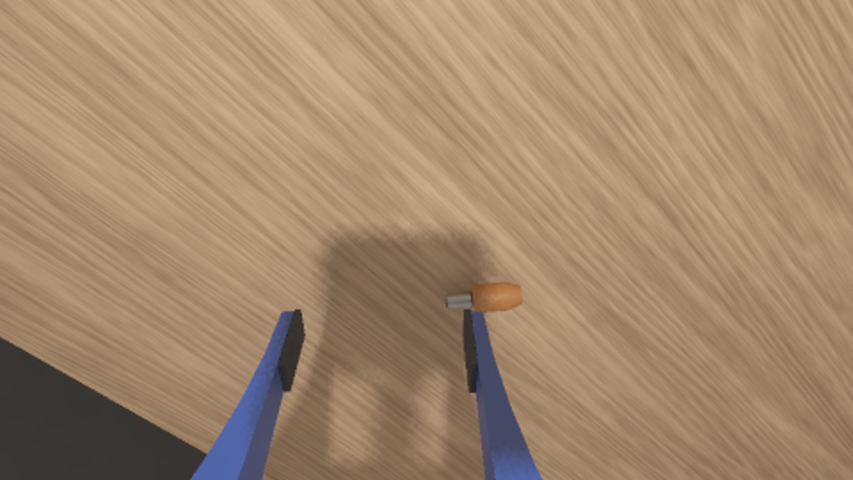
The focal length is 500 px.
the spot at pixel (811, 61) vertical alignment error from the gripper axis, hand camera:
Up: 5.0 cm
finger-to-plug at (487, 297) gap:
11.1 cm
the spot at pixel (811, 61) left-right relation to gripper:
Right
